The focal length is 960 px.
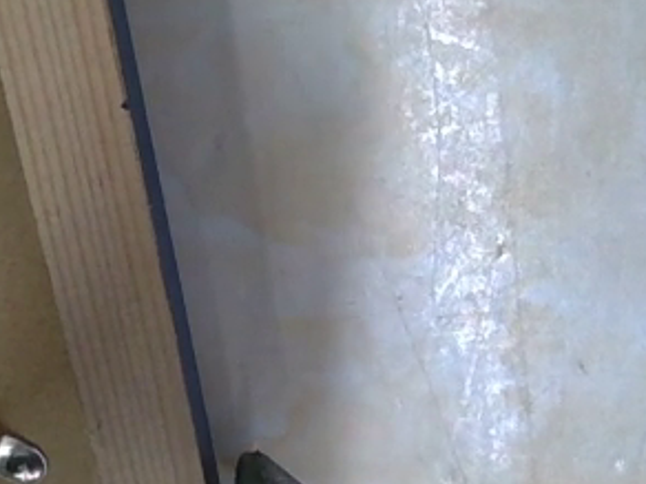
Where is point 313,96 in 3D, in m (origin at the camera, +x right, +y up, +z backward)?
(-0.002, 0.020, -0.136)

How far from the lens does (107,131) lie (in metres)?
0.126

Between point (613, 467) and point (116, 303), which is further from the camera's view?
point (613, 467)

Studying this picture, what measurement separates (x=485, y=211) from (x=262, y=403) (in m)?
0.043

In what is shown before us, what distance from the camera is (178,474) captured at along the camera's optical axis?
0.466ft

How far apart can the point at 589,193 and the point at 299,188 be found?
0.130 feet

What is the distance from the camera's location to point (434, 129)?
13.9 centimetres

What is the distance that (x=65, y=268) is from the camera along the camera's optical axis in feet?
0.431

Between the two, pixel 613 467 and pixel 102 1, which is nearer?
pixel 102 1

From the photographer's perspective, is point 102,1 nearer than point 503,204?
Yes

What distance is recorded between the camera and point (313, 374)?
0.148 metres

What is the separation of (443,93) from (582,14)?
0.019 meters

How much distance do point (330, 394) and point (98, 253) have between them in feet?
0.141

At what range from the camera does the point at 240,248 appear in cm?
14.2

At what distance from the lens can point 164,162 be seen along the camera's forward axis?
0.449 ft

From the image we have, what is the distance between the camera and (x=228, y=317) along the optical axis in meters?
0.145

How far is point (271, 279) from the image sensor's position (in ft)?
0.471

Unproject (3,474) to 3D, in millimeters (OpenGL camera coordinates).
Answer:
(-50, -36, -142)

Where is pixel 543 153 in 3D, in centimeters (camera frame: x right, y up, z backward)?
(2.9, 1.2, -14.2)

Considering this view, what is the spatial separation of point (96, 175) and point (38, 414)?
0.132ft

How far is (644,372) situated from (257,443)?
0.190ft
